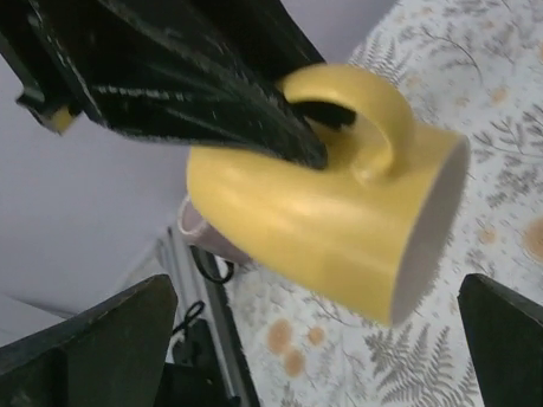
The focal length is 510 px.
From the camera, how far is the spot at pixel (65, 28), in cm? Roughly 15.1 centimeters from the viewpoint.
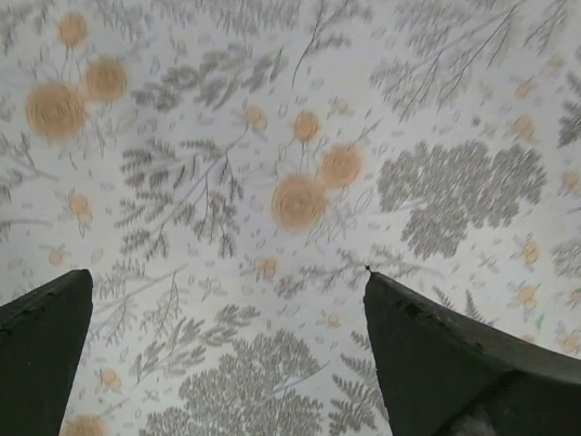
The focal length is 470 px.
From the camera, how far is the spot at pixel (503, 265), in cm? Roughly 38.2 centimeters from the viewpoint.
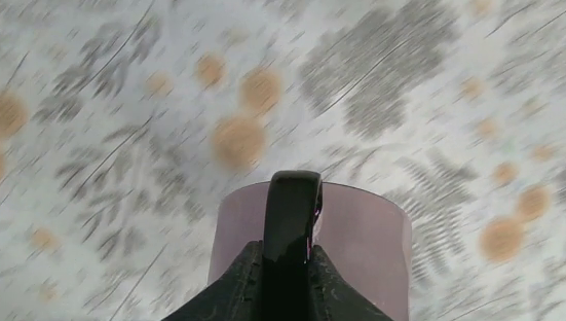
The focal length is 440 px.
From the camera, how far is the spot at pixel (215, 2), in cm? Roughly 31.7 centimeters from the viewpoint.
